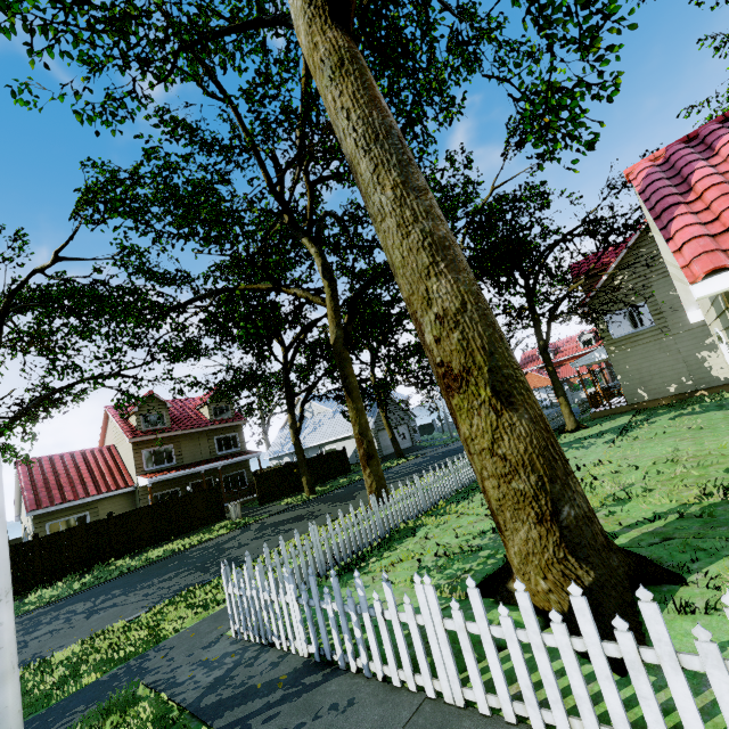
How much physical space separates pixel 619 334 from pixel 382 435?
20790 mm

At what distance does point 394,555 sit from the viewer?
25.1 feet

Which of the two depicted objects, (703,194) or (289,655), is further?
(703,194)

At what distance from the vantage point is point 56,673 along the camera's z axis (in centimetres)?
640

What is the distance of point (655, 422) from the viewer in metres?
14.8

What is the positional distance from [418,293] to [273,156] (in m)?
15.8

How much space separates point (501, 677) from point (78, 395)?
1081 inches

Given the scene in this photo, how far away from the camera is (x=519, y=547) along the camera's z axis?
428 cm

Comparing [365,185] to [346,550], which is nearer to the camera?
[365,185]

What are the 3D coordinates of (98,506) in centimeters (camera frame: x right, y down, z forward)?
(-1652, 881, 2264)

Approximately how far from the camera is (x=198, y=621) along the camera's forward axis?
7238mm

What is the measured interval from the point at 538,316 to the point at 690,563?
53.6 ft

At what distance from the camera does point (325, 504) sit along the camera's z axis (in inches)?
719

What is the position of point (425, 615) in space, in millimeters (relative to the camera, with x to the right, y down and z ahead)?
(592, 2441, 3543)

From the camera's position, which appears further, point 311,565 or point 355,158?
point 311,565

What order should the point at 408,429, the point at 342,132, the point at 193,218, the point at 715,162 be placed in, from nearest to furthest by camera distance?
the point at 342,132 → the point at 715,162 → the point at 193,218 → the point at 408,429

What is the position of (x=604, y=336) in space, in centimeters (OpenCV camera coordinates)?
(1381, -161, 2100)

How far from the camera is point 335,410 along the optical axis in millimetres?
40812

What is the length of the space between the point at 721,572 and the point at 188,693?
6.49 metres

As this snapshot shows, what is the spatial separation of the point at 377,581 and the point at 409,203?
6354 mm

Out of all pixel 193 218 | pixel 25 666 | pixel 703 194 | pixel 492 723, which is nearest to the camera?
pixel 492 723

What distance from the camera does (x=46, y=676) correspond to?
6418 mm

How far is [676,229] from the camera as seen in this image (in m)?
5.82
